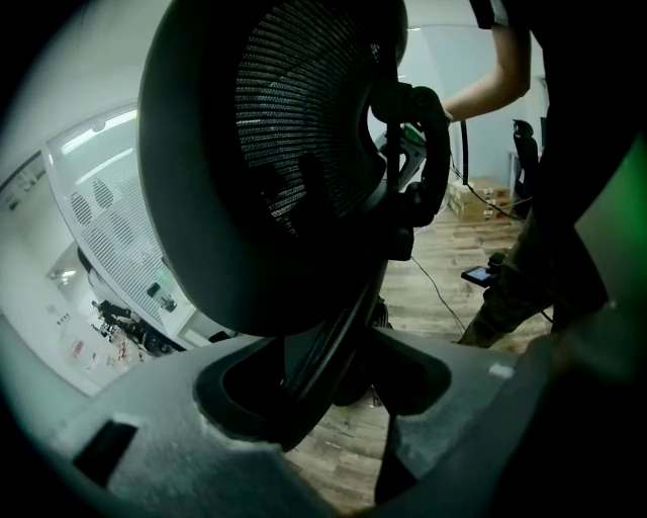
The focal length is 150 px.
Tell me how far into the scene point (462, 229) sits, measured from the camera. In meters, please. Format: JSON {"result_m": 1.37}
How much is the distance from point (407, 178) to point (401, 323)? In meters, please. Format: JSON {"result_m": 1.01}
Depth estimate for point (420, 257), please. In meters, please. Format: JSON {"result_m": 1.33}
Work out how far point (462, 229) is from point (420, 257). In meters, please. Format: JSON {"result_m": 0.72}
